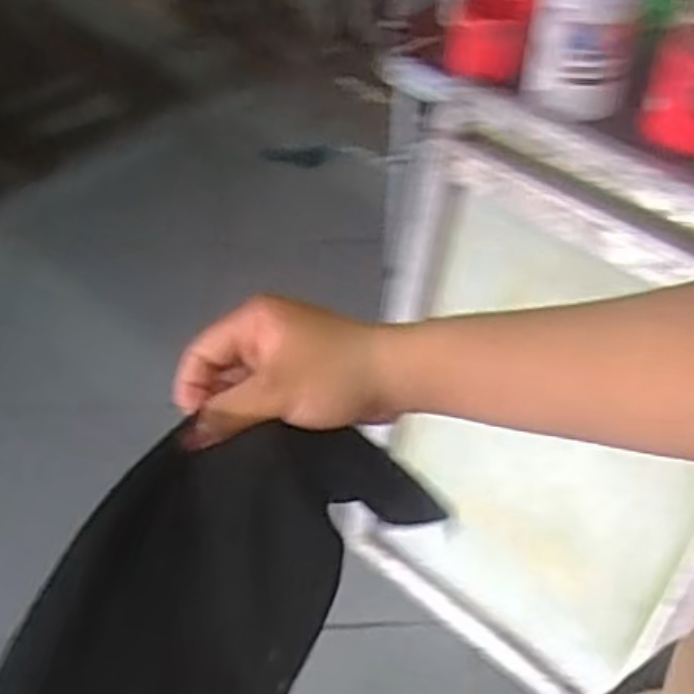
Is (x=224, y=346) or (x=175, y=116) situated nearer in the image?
(x=224, y=346)

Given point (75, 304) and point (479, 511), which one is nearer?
point (479, 511)

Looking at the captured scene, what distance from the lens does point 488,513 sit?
1154mm

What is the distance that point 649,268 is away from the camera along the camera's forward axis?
84.2cm

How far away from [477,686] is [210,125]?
1456mm

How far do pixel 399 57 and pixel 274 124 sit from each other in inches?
44.65

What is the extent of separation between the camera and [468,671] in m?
1.229

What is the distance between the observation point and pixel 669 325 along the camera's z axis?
37.1 centimetres

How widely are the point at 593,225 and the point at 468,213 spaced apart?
145mm

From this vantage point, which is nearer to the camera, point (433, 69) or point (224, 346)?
point (224, 346)

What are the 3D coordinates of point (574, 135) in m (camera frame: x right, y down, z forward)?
(0.228, -0.212, 0.876)

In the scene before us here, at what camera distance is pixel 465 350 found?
1.298 feet

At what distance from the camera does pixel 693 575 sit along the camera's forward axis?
3.240 ft

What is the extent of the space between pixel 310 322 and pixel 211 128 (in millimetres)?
1848

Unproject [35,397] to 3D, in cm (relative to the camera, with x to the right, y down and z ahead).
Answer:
(-58.6, 9.5, 169.2)

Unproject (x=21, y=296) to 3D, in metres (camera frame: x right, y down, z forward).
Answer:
(-0.630, -0.099, 1.730)

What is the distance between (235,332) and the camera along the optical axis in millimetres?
426

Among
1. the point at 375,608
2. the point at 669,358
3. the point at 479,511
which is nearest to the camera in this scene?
the point at 669,358

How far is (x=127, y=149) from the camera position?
2020 millimetres

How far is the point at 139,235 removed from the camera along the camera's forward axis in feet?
6.862

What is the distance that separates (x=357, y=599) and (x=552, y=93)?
0.769 m

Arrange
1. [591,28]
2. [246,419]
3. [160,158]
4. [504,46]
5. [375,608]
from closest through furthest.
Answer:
[246,419], [591,28], [504,46], [375,608], [160,158]

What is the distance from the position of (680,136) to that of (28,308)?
1279 millimetres
